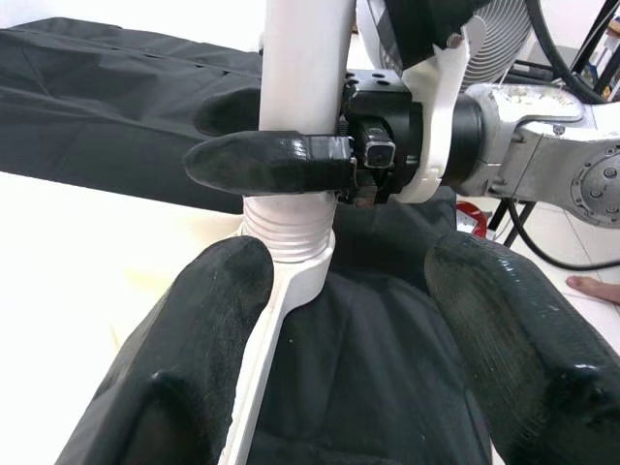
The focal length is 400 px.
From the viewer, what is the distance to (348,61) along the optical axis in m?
0.18

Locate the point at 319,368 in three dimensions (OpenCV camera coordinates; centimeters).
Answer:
(0.4, 7.3, 20.9)

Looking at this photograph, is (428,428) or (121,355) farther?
(428,428)

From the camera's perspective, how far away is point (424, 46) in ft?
0.49

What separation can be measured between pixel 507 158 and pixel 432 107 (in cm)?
6.0

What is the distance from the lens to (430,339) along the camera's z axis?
0.23 m

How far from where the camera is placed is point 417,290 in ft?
0.85

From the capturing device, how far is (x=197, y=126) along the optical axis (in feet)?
0.70

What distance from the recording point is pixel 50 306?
20.4 centimetres

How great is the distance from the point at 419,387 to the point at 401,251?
106mm

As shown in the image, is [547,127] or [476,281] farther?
[547,127]

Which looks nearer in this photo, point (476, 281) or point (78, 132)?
point (476, 281)

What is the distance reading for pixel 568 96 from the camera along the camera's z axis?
0.19 metres

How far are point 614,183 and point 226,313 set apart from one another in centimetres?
21.2

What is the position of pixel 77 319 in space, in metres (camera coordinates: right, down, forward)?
(-0.122, 0.045, 0.201)

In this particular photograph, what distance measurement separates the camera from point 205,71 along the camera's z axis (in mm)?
588

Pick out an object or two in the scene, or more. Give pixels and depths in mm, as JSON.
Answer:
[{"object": "leg", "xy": [299, 87], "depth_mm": 162}]
